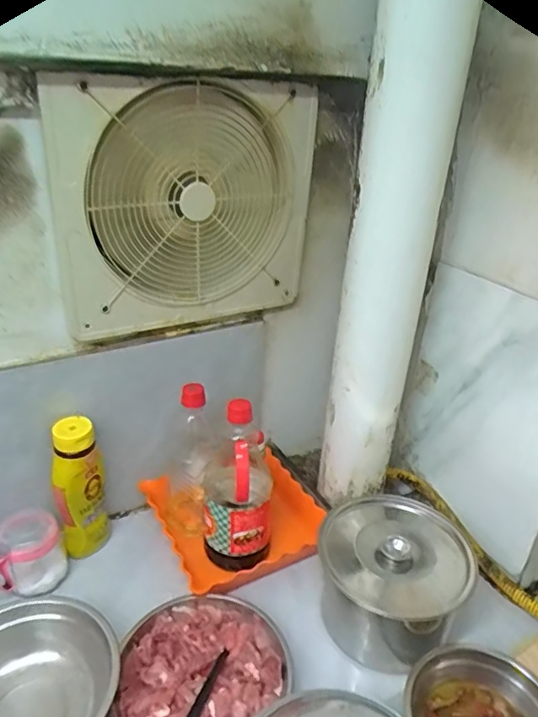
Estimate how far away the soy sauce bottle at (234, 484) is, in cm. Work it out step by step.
Edge pixels: (237, 398), (237, 570)
Actual size: about 24.7 cm
Size in the image = 570 - 398 = 172 px
Focal length: about 530 px
Distance = focal length * actual size / size in the image = 530 * 24.7 / 172 = 76.1 cm
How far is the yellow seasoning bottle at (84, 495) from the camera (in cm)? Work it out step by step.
Edge pixels: (71, 415), (85, 557)
Actual size: about 21.0 cm
Size in the image = sqrt((85 - 71)^2 + (557 - 415)^2) = 143 px
Distance = focal length * actual size / size in the image = 530 * 21.0 / 143 = 77.8 cm
